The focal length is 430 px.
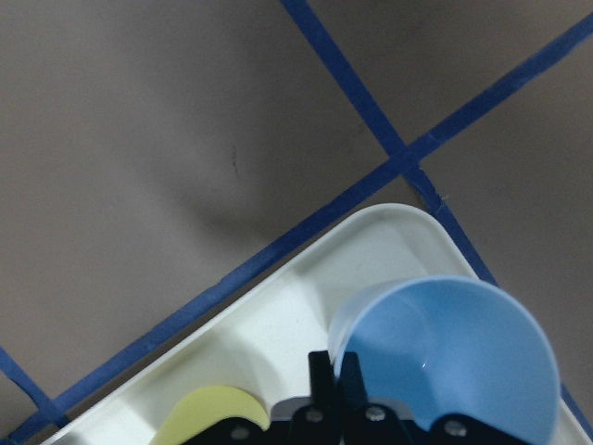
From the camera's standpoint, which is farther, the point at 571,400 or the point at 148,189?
the point at 571,400

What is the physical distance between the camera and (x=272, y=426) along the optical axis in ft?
0.382

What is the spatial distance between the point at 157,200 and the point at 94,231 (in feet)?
0.122

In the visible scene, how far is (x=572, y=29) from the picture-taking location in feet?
0.683

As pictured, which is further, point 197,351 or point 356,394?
point 197,351

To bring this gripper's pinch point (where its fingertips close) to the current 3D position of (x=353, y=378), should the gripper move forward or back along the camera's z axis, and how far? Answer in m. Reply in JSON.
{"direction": "back", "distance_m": 0.024}

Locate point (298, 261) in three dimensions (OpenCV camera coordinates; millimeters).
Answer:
(0, 20, 225)

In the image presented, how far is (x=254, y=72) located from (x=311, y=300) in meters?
0.120

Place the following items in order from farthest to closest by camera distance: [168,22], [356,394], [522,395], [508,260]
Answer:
[508,260] > [168,22] > [522,395] > [356,394]

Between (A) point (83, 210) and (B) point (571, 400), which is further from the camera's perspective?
(B) point (571, 400)

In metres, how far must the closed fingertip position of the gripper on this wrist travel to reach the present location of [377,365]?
0.064

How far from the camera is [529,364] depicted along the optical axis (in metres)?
0.174

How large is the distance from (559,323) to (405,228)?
0.106 metres

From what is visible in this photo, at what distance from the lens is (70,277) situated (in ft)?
0.748

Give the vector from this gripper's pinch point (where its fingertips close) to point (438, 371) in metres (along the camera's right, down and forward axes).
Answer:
(0.055, 0.014, 0.048)

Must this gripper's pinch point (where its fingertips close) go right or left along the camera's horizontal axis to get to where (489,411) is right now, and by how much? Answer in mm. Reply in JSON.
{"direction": "right", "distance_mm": 67}

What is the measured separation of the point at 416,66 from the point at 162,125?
0.422ft

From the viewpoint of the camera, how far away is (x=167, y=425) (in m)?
0.208

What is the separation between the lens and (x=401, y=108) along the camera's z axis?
214mm

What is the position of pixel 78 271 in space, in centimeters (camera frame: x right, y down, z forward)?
(-11.7, 2.5, 22.7)

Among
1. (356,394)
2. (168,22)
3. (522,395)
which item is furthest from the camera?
(168,22)

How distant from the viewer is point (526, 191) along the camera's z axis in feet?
0.735

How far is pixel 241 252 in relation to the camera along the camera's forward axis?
0.227 metres

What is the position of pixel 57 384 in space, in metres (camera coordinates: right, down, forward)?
(-0.135, 0.090, 0.240)

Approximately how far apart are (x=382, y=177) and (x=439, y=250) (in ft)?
0.158

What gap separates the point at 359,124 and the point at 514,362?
0.128m

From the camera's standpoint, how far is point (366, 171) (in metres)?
0.220
